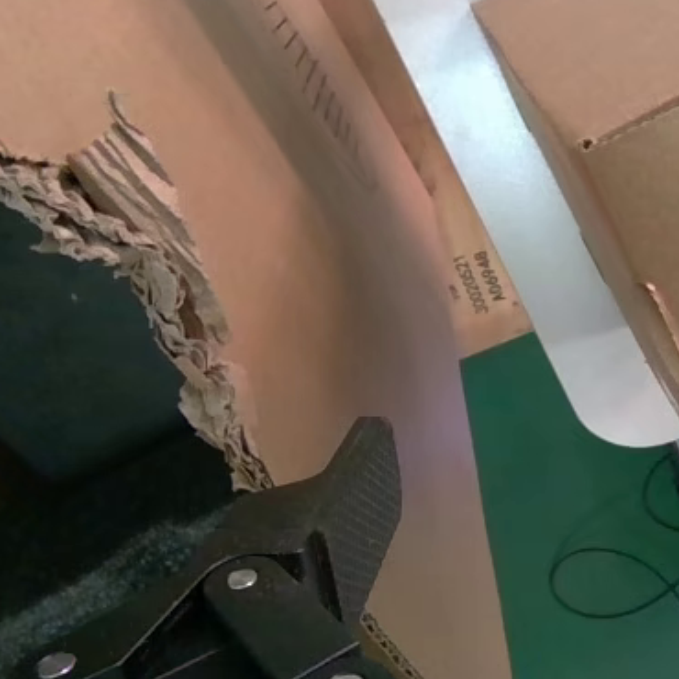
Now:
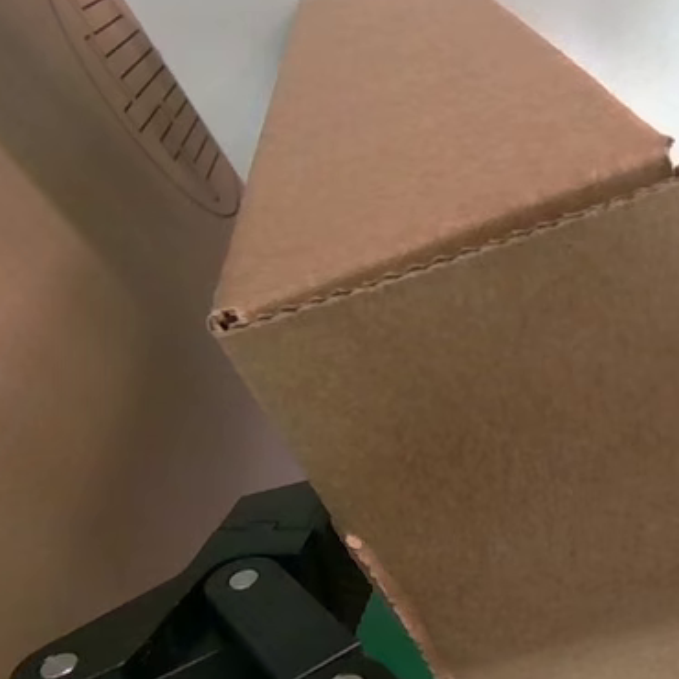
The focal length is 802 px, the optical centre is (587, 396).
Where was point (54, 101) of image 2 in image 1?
[266, 75]
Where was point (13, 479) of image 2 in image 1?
[298, 337]
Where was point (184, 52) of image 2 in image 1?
[404, 21]
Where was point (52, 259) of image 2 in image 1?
[287, 191]
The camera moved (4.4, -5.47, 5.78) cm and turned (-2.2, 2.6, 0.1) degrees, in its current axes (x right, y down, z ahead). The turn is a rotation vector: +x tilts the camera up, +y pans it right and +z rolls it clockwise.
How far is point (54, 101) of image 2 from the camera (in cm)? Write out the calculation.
Match in image 1: (266, 75)
Lens distortion: too large to triangulate
Depth ≈ 33.9 cm
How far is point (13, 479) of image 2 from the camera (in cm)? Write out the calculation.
Match in image 1: (298, 337)
Lens distortion: too large to triangulate
Depth ≈ 22.0 cm
